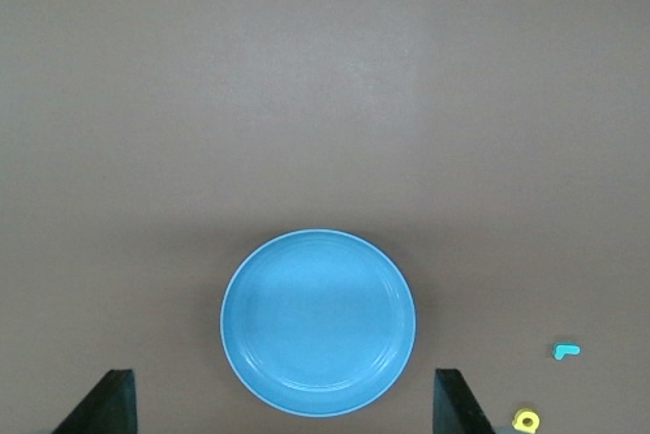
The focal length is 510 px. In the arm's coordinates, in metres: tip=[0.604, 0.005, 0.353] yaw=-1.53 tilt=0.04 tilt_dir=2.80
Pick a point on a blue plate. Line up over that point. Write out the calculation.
Blue plate: pixel (318, 310)
Spot straight below the gripper: (313, 205)
Error right in the picture: about 0.002 m
Error up in the picture: about -0.111 m
Picture right, in the arm's axes = (cos(yaw), sin(yaw)) = (cos(-1.53), sin(-1.53)) = (0.041, -0.999)
Picture up, in the arm's axes = (-sin(yaw), cos(yaw)) = (0.999, 0.041)
Move = error right * picture right + error up * picture up = 0.002 * (0.041, -0.999) + (-0.111) * (0.999, 0.041) = (-0.111, -0.007) m
New position = tip + move = (0.604, 0.005) + (-0.111, -0.007) = (0.493, -0.002) m
Distance to move = sqrt((-0.111)^2 + (-0.007)^2) = 0.111 m
Lined up before moving (within 0.02 m)? 0.111 >= 0.02, so no
